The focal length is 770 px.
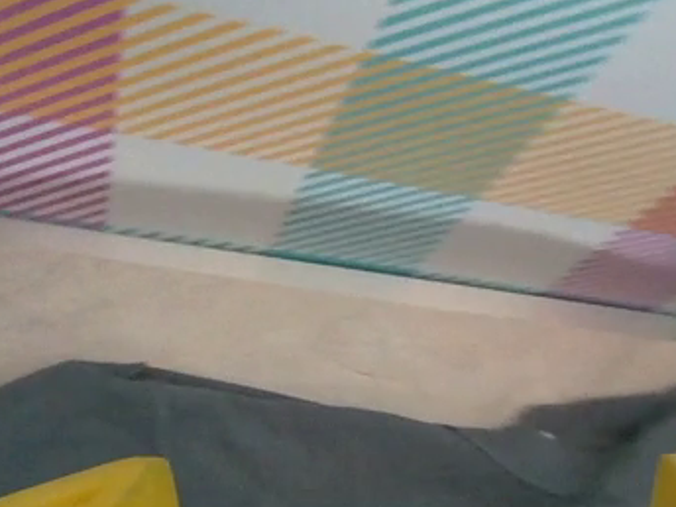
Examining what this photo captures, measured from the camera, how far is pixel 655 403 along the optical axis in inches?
17.55

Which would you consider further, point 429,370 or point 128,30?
point 429,370

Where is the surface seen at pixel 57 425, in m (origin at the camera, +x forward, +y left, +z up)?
(0.356, 0.122, -0.075)

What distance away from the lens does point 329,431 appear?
0.388m

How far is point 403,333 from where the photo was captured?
42.8 centimetres

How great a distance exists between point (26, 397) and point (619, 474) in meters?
0.286

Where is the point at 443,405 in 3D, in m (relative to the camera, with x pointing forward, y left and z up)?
(0.417, -0.057, -0.081)

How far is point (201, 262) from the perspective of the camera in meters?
0.418

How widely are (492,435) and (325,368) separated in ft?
0.314

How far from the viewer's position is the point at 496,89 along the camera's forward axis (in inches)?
11.94

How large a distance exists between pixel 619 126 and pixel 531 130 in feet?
0.126

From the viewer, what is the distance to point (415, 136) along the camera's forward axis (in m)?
0.334

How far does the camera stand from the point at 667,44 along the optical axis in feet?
0.898

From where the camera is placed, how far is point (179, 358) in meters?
0.389

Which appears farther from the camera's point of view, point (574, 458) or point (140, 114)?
point (574, 458)

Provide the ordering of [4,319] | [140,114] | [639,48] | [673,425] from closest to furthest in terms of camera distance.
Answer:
[639,48]
[140,114]
[4,319]
[673,425]

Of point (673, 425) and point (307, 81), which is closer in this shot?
point (307, 81)

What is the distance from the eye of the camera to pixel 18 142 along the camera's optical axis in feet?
1.149

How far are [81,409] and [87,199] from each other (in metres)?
0.102

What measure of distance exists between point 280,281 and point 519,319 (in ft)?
0.471

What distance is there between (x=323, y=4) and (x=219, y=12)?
3.7 centimetres

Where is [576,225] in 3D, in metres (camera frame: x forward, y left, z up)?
(0.400, -0.127, 0.015)

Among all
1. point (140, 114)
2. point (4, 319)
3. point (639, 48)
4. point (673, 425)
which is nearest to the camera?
point (639, 48)
